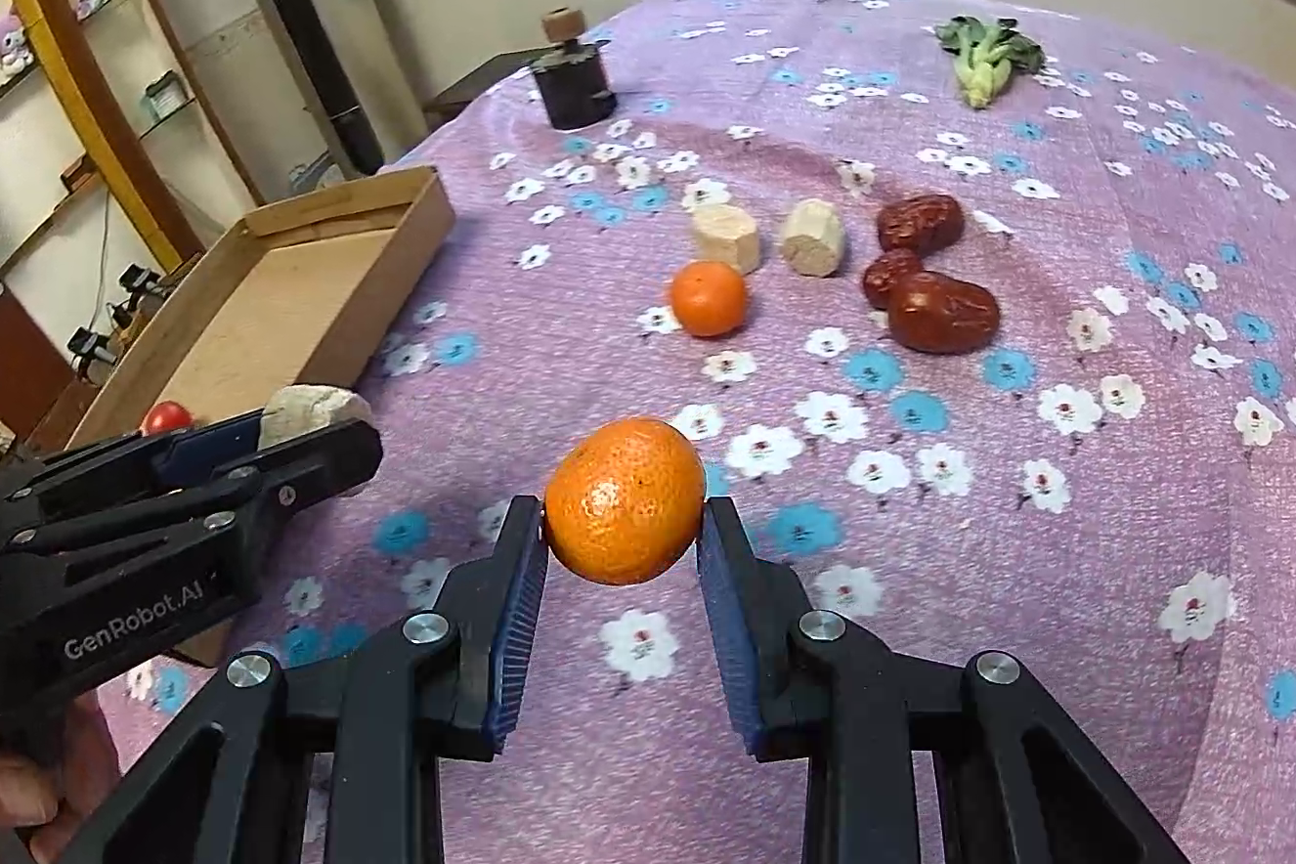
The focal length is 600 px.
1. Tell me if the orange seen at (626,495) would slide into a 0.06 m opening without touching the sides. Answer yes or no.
yes
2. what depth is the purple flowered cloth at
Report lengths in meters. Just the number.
0.141
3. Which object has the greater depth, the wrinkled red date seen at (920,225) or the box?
box
